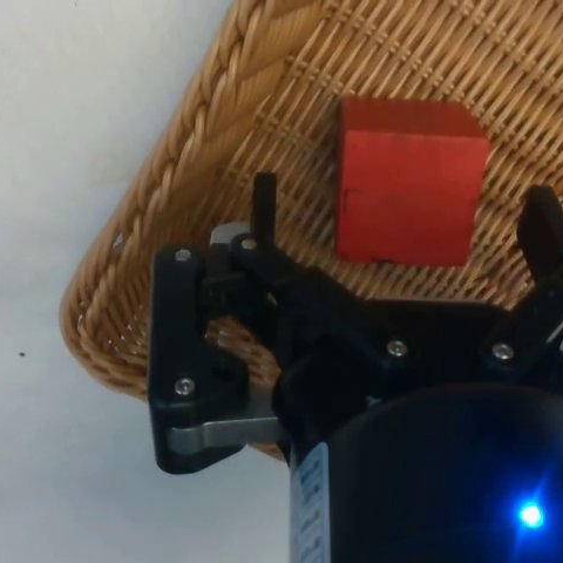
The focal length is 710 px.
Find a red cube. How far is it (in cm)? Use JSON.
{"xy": [413, 155], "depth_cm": 23.9}
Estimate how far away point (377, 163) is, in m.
0.242
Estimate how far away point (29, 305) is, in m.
0.347
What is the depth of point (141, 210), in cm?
25.3
